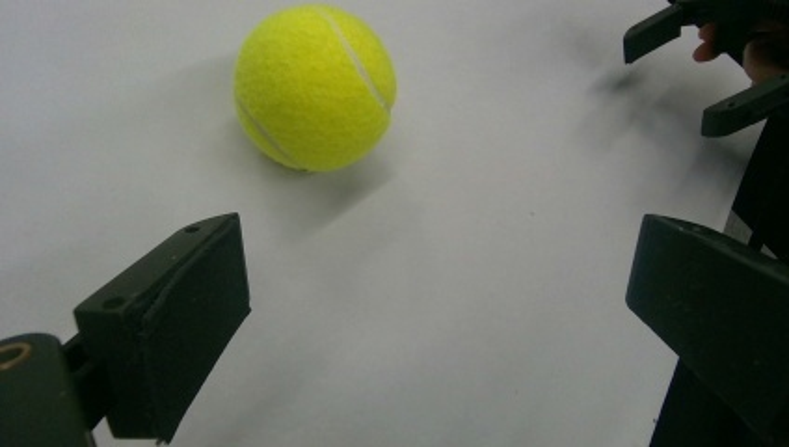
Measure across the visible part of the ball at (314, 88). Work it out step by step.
Physical size ~ 6.1 cm
Endpoints: (235, 88), (395, 88)
Size in the image = 395 - 235 = 160 px
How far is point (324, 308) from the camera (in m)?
0.168
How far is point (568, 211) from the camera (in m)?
0.241
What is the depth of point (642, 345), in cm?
21.8
